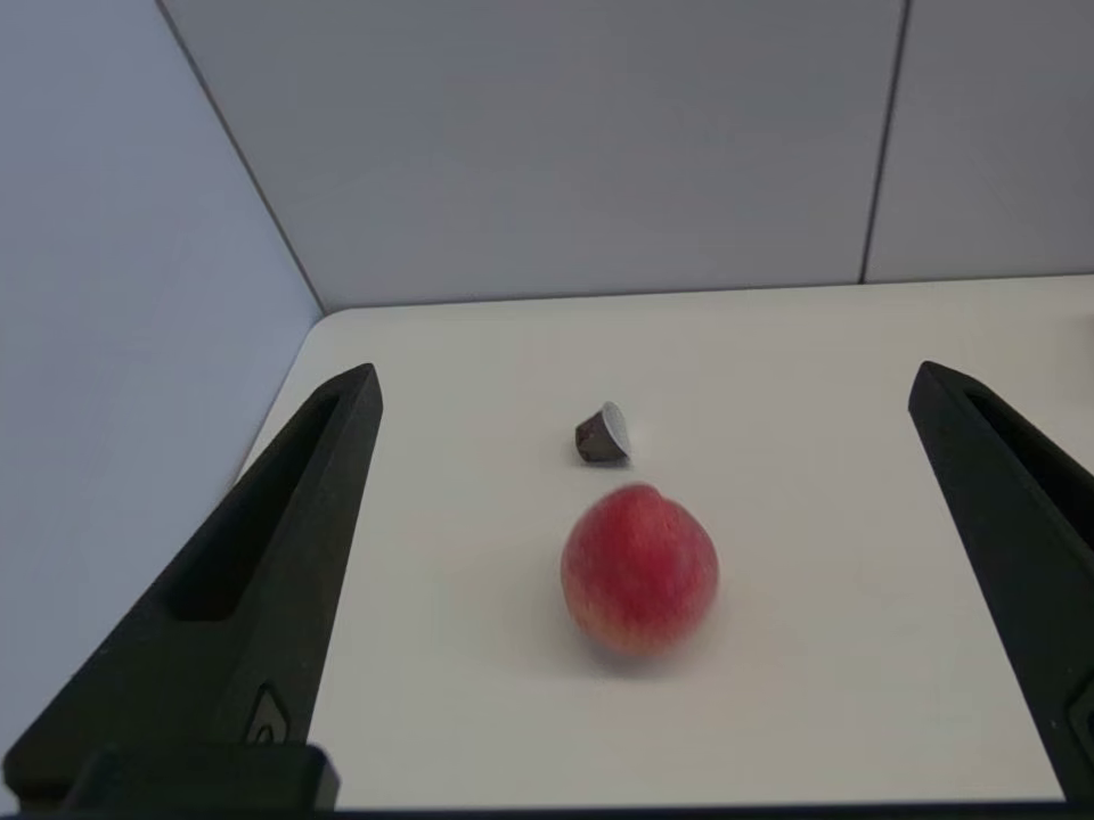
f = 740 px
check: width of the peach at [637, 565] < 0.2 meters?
Yes.
